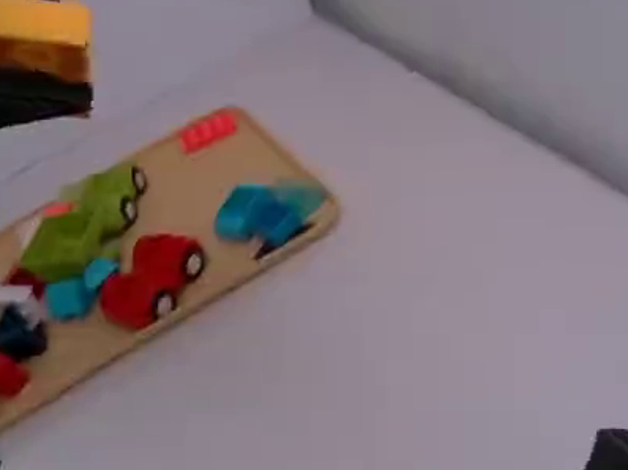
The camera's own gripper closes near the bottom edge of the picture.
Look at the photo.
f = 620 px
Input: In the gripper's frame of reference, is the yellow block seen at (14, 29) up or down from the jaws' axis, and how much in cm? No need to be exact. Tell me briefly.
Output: 5 cm up relative to the gripper axis.
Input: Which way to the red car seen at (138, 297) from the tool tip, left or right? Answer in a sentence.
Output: I'd say left.
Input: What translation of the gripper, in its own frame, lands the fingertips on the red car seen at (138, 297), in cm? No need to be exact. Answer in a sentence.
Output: Shift 13 cm left, 19 cm down and 36 cm forward.
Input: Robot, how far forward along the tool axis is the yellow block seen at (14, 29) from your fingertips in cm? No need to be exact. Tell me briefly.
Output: The yellow block seen at (14, 29): 11 cm.
